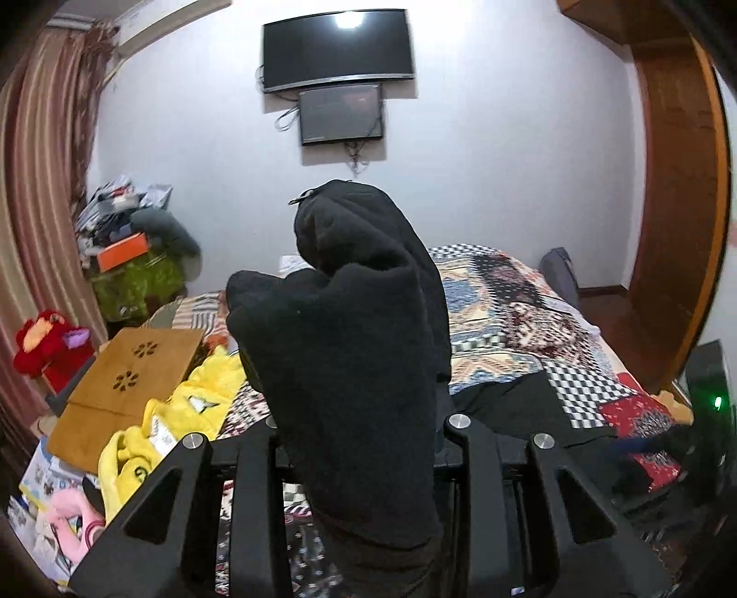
Input: Determine the distance from the spot at 149,389 to the spot at 179,168. Report lengths in mm. No need to be exact.
Output: 1325 mm.
Input: How far away does the spot at 192,422 sit from the point where this was shot? Report lengths in mm. No need to be exact.
Output: 343 mm.
Input: Would the spot at 587,250 be farther from the viewpoint than the spot at 149,389? Answer yes or no.
Output: Yes.
Input: What's the as-the-crow-flies distance from the spot at 587,250 to the spot at 194,123? Report lengths in mm. No need to be exact.
Output: 2512 mm.
